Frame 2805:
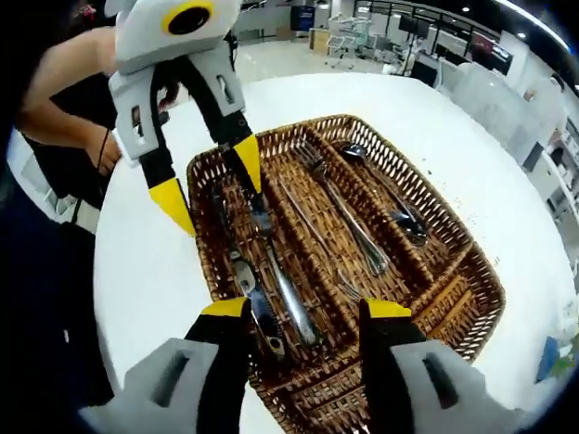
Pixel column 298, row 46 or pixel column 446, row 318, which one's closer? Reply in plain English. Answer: Pixel column 446, row 318 is closer.
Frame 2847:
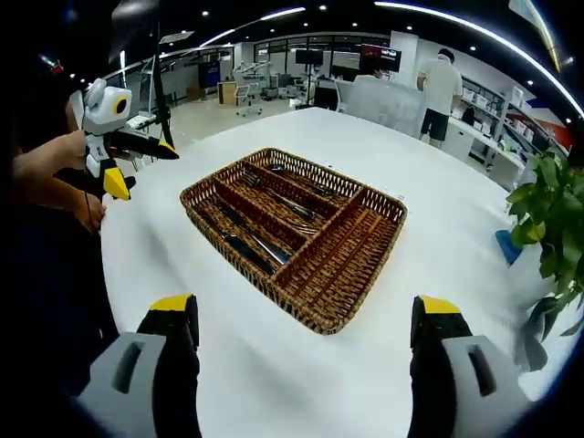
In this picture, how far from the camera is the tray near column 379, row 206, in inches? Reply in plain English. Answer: Roughly 13.8 in.
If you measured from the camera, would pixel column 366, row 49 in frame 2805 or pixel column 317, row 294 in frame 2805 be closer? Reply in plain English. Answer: Pixel column 317, row 294 in frame 2805, I think.
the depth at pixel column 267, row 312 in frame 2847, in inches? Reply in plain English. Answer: Approximately 9.0 in.
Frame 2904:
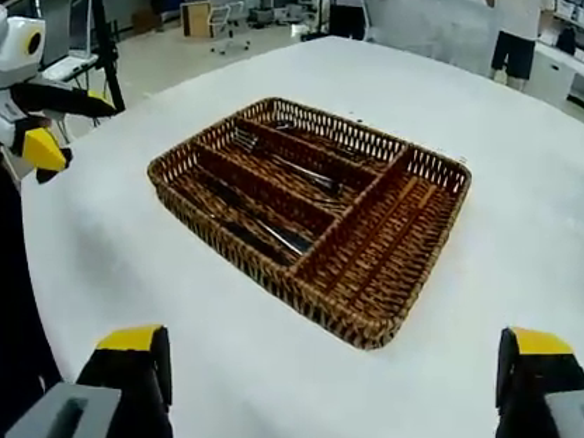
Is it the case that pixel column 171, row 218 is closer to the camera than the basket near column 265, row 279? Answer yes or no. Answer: No
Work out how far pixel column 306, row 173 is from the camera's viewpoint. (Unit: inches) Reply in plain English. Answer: Estimated at 15.4 in.
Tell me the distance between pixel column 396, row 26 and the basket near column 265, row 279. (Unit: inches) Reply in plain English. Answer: approx 42.3 in
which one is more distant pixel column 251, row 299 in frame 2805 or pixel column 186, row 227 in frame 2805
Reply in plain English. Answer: Farther: pixel column 251, row 299 in frame 2805
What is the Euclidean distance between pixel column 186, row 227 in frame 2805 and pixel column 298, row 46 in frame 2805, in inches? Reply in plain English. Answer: Close to 239.4 in.
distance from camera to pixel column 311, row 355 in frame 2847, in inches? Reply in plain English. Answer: Roughly 7.4 in.
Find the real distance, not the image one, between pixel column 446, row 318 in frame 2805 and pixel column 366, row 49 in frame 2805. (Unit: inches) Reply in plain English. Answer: The distance is about 214.6 in.
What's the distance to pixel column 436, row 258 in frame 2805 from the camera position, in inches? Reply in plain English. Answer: Somewhere near 7.1 in.
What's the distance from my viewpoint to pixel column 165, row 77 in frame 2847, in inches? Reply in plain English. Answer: Approximately 136.7 in.
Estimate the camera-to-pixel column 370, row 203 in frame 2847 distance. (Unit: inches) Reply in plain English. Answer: Close to 14.1 in.
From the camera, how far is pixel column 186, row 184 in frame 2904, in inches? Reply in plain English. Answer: Looks like 15.7 in.
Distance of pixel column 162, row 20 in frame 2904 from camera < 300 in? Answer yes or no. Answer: Yes
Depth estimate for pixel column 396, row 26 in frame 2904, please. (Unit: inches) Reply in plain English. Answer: Maybe 35.1 in.
